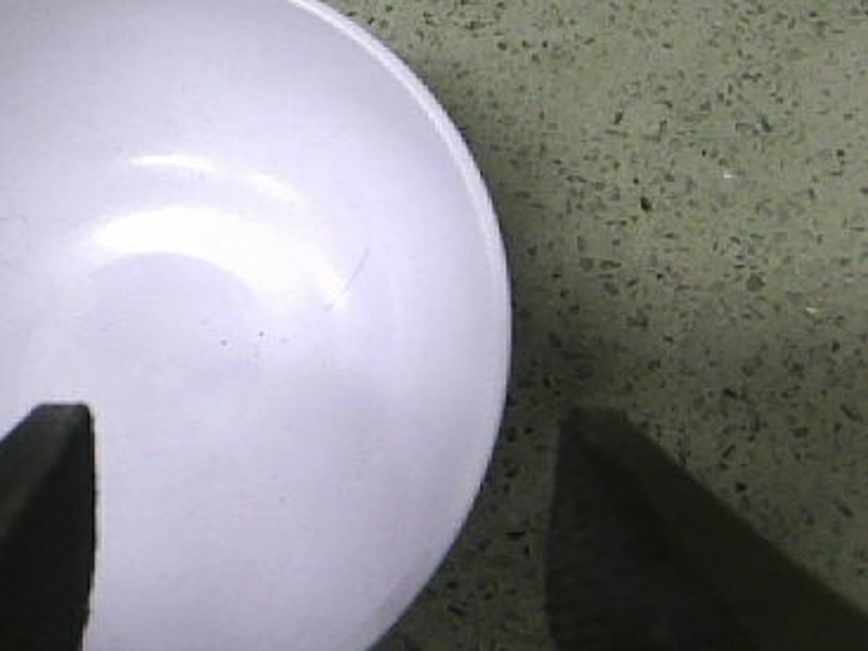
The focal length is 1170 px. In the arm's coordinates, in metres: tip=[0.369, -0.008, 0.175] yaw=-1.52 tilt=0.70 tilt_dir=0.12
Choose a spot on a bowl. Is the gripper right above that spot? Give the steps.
Bowl: at (135, 188)
Going straight down, the gripper lands at: (349, 532)
Offset right in the image ≈ -0.044 m
Offset up in the image ≈ 0.068 m
Image right, in the arm's axes = (cos(yaw), sin(yaw)) = (cos(-1.52), sin(-1.52)) = (0.051, -0.999)
Image up, in the arm's axes = (-sin(yaw), cos(yaw)) = (0.999, 0.051)
Move = offset right * image right + offset up * image up = -0.044 * (0.051, -0.999) + 0.068 * (0.999, 0.051) = (0.066, 0.047) m
Target = tip + move = (0.369, -0.008) + (0.066, 0.047) = (0.435, 0.039) m
Length of the move = sqrt(0.066^2 + 0.047^2) = 0.081 m
Lined up (within 0.02 m)? 0.081 >= 0.02, so no
